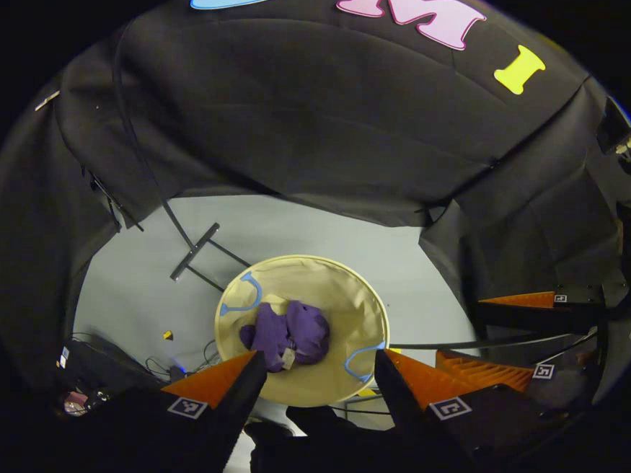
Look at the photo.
Q1. In this image, which is closer: point (375,164) or point (336,206)?
A1. point (375,164)

Q2. Determine whether point (385,231) is located at a distance greater than 200 cm from the camera. Reply YES or NO.
A2. NO

Q3. So how far away from us is point (171,151) in this picture, in cm?
A3. 64.7 cm

Q4. What's the depth of point (136,262) in this frame, in cm?
A4. 76.3 cm

Q5. What's the camera depth reading for point (428,409), in cm?
A5. 5.8 cm

Q6. What is the distance between the camera and point (280,221), in cm?
A6. 99.3 cm

Q7. Judging from the image, how far is point (428,409) from point (280,221), in cm?
A7. 96.7 cm

